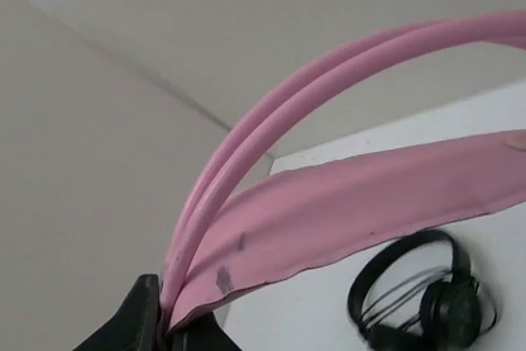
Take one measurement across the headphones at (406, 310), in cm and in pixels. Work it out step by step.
True size ≈ 12.9 cm
Edges: (364, 339), (469, 269)
Size in pixels = √((469 − 364)² + (339 − 269)²) = 126 px
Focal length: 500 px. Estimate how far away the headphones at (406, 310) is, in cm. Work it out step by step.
Distance = focal length × true size ÷ size in pixels = 500 × 12.9 ÷ 126 = 51.2 cm
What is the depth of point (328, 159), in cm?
82.4
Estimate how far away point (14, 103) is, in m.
0.704
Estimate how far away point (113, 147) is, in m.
0.780
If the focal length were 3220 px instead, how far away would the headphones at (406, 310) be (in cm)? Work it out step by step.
Distance = focal length × true size ÷ size in pixels = 3220 × 12.9 ÷ 126 = 329.7 cm
